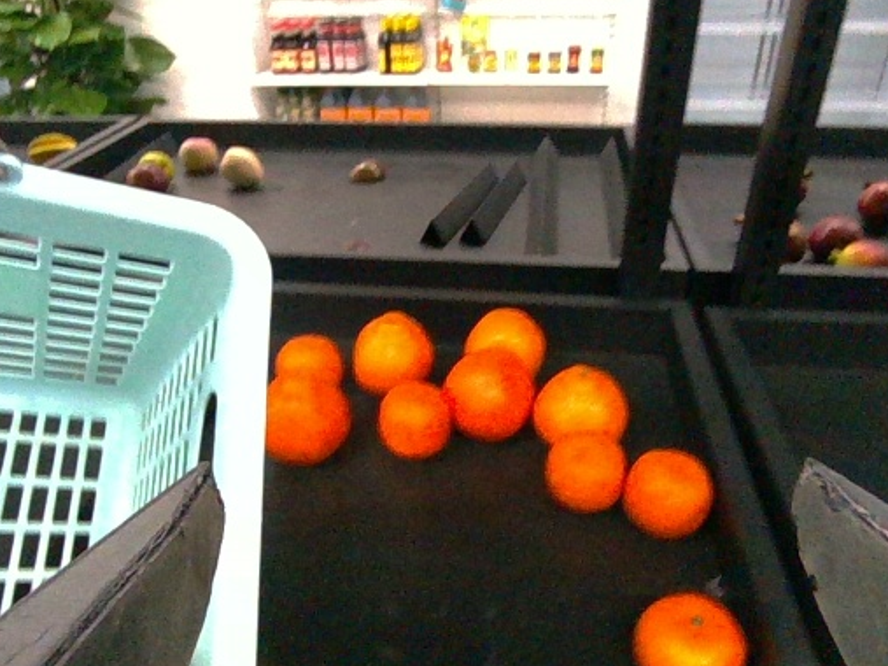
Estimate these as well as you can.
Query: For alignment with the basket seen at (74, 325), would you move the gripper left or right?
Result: left
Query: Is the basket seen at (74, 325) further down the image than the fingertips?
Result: no
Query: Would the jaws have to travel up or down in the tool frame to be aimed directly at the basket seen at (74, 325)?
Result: down
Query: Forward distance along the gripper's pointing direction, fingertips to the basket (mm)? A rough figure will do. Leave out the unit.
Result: 249
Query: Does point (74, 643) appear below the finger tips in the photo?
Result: yes
